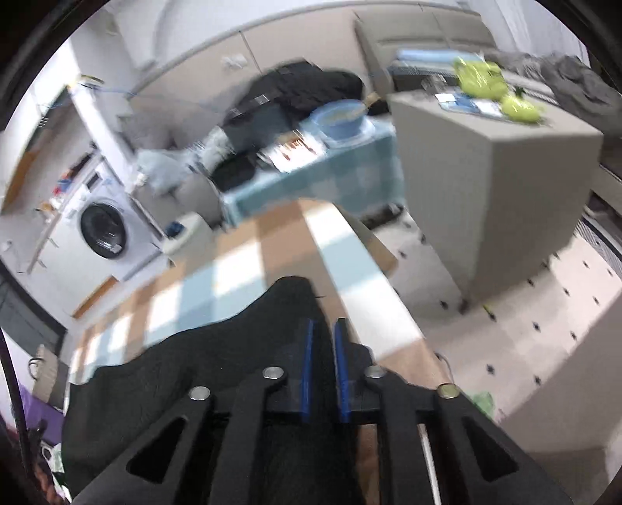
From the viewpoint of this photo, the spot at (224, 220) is 135.4 centimeters away.
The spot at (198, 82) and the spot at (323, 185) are 176.0 centimeters apart.
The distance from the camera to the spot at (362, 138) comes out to 66.3 centimeters.
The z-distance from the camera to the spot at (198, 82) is 134.4 centimeters.
